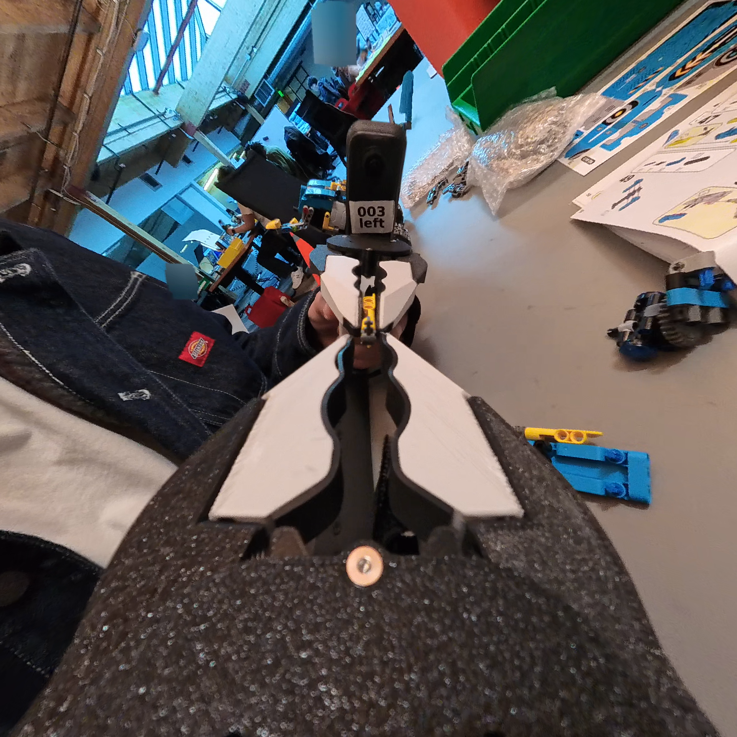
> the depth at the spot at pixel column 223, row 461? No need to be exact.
7 cm
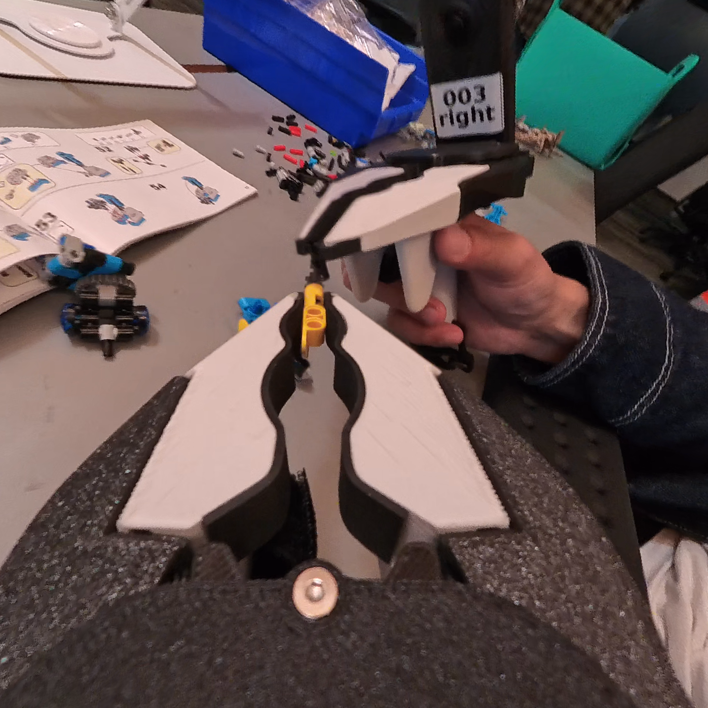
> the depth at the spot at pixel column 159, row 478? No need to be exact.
7 cm
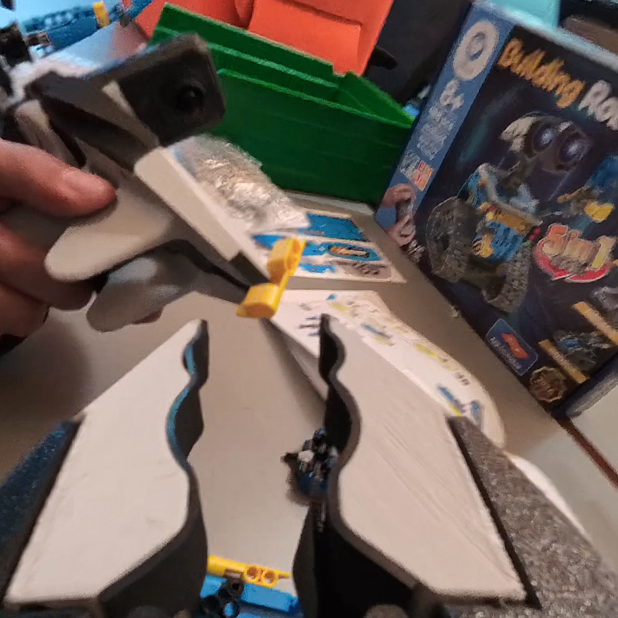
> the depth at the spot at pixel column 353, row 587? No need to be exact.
7 cm
